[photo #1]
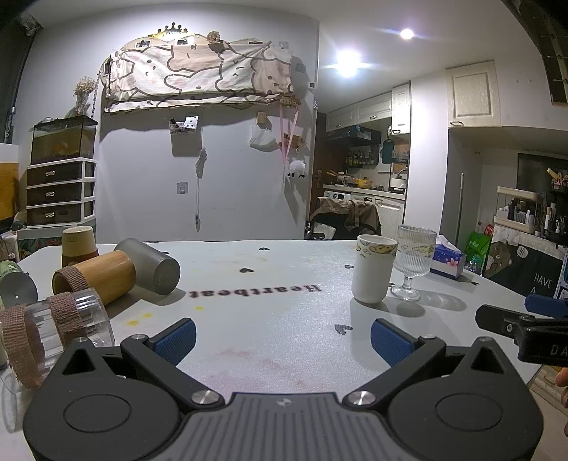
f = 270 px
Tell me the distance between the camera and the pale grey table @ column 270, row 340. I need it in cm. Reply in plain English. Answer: Roughly 29.3cm from the viewpoint.
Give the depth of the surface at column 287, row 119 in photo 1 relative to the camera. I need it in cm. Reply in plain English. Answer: It's 121.8cm away.
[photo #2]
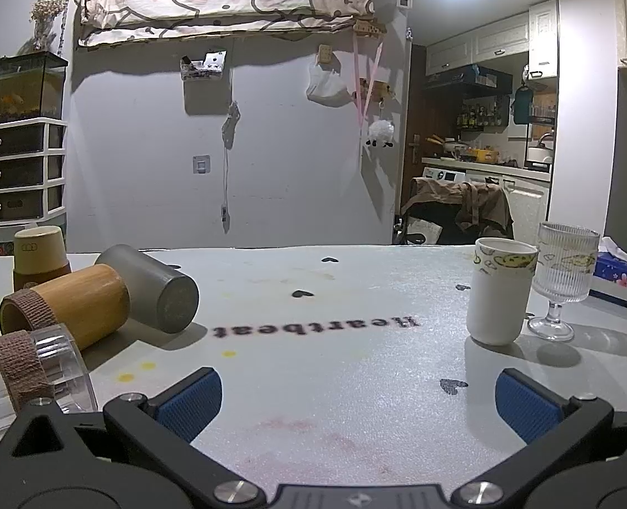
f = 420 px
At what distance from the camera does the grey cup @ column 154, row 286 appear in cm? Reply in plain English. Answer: 37.4cm from the camera.
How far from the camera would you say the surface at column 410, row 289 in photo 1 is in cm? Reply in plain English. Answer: The depth is 43.5cm.
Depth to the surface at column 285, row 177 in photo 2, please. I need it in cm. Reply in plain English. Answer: Roughly 131.4cm from the viewpoint.
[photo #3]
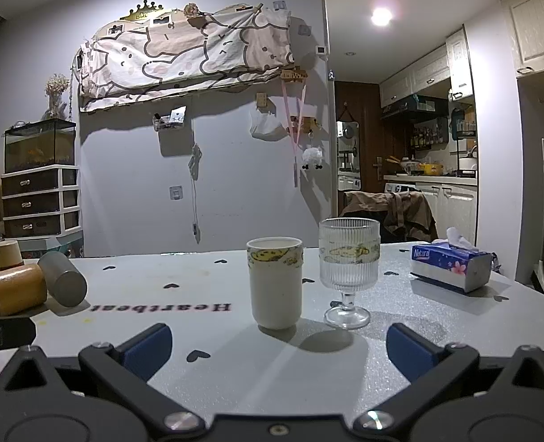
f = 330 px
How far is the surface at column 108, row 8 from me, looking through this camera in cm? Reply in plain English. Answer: I'd estimate 120.5cm.
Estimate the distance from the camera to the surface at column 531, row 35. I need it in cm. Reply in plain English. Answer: I'd say 107.2cm.
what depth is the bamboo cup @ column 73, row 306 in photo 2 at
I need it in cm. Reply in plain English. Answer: I'd say 31.1cm.
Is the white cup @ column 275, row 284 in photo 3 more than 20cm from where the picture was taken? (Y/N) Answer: Y
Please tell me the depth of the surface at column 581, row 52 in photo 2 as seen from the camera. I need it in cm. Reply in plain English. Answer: 158.1cm or so.
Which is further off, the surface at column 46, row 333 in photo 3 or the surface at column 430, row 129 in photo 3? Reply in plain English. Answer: The surface at column 430, row 129 in photo 3 is the farther one.
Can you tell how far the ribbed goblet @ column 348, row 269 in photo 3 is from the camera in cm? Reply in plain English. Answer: The ribbed goblet @ column 348, row 269 in photo 3 sits about 35.1cm away.
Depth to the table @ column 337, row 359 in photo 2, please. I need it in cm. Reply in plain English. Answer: Somewhere near 35.8cm.
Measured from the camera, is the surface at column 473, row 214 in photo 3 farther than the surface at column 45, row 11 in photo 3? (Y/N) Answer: Y
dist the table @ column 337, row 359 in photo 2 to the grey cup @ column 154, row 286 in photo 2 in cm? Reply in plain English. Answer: Roughly 18.4cm in a straight line.
